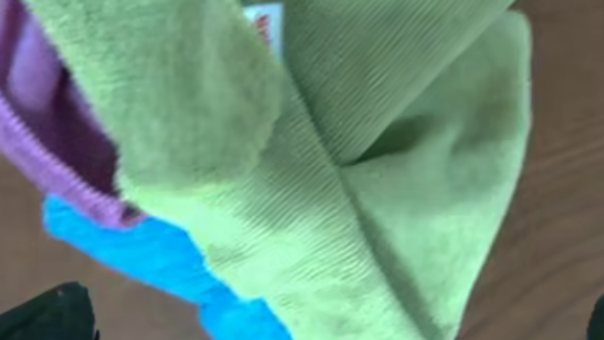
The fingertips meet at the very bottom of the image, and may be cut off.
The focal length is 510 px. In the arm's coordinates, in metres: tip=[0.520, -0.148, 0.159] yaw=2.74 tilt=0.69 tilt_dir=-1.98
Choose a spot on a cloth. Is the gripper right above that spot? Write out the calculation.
Cloth: at (329, 159)
Spot straight below the gripper: (333, 308)
Error right in the picture ≈ -0.001 m
Error up in the picture ≈ 0.049 m
Picture right, in the arm's axes = (cos(yaw), sin(yaw)) = (cos(2.74), sin(2.74)) = (-0.920, 0.391)
Picture up, in the arm's axes = (-sin(yaw), cos(yaw)) = (-0.391, -0.920)
Move = error right × picture right + error up × picture up = -0.001 × (-0.920, 0.391) + 0.049 × (-0.391, -0.920) = (-0.018, -0.045) m
Target = tip + move = (0.520, -0.148) + (-0.018, -0.045) = (0.502, -0.193) m
Distance to move = √((-0.018)² + (-0.045)²) = 0.048 m
Lined up (within 0.02 m)? 0.048 ≥ 0.02, so no
